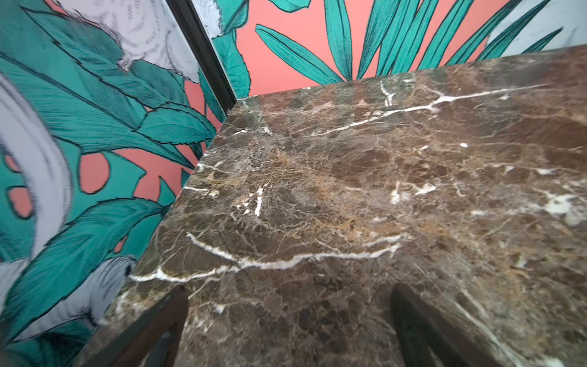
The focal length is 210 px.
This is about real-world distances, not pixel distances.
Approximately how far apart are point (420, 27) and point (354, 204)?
12.17 inches

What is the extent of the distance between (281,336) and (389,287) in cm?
9.1

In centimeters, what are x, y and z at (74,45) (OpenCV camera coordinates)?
(-24.7, -14.3, 23.8)

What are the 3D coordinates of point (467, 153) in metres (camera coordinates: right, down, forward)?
(0.189, -0.023, 0.215)

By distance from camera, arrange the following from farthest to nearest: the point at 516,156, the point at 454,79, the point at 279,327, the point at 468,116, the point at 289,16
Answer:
the point at 289,16, the point at 454,79, the point at 468,116, the point at 516,156, the point at 279,327

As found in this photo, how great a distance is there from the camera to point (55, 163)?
22.1 cm

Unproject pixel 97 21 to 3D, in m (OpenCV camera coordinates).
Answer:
(-0.242, -0.184, 0.261)

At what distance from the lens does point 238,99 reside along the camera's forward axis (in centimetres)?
44.5

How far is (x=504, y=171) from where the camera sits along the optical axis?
193 millimetres

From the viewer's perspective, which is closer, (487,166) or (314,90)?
(487,166)

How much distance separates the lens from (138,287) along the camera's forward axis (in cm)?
22.0

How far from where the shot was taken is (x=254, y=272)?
0.197 meters

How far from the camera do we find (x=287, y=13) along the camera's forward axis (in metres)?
0.354

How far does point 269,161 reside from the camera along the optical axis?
29.1 cm

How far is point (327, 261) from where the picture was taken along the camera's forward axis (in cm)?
18.5

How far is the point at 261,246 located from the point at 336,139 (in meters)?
0.164

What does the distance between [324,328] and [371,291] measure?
0.045 m

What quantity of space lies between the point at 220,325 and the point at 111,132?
0.265 m

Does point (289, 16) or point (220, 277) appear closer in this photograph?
point (220, 277)

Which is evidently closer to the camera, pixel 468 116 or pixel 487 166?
pixel 487 166

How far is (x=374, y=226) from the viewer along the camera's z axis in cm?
19.3

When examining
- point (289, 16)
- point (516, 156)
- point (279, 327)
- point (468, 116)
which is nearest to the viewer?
point (279, 327)

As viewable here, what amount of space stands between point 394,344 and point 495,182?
164 mm
